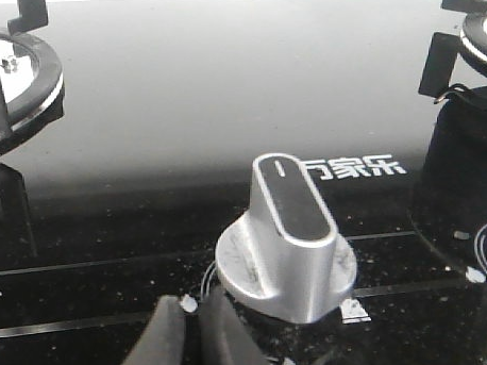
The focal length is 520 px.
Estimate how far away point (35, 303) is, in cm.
17.0
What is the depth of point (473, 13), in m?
0.371
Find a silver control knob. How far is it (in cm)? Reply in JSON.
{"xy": [288, 250], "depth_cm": 13.4}
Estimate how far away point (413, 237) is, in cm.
19.3
